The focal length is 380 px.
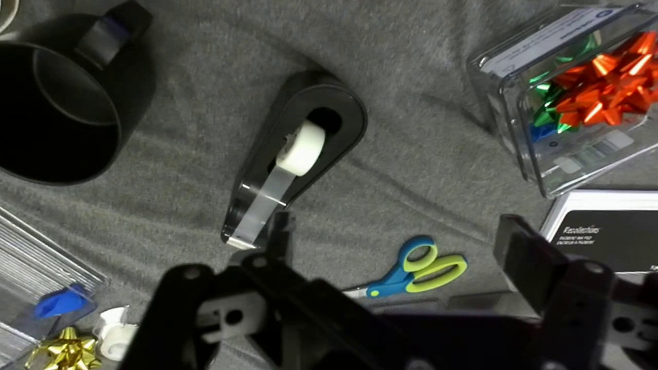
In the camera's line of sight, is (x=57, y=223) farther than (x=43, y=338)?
No

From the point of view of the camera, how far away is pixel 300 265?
43.6 cm

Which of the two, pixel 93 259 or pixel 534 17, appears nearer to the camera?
pixel 534 17

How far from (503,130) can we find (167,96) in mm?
274

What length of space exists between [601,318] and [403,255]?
35.3 cm

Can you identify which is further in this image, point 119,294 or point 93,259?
point 119,294

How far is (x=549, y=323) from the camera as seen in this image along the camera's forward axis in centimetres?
8.3

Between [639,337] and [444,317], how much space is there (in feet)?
0.217

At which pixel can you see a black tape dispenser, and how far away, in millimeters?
(308, 123), 286 millimeters

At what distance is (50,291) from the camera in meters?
0.393

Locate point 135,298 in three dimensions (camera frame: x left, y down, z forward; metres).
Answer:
(0.215, 0.125, 0.421)

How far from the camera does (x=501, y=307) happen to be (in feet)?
1.704

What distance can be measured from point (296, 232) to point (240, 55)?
18.9 centimetres

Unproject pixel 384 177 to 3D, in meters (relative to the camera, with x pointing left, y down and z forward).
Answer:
(-0.056, -0.010, 0.381)

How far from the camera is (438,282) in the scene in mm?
473

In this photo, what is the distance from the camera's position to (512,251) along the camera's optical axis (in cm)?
14.9

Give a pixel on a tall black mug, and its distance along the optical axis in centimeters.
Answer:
(67,103), 27.6 centimeters

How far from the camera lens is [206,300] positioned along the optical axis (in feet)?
0.322

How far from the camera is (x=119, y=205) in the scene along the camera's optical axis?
355 millimetres
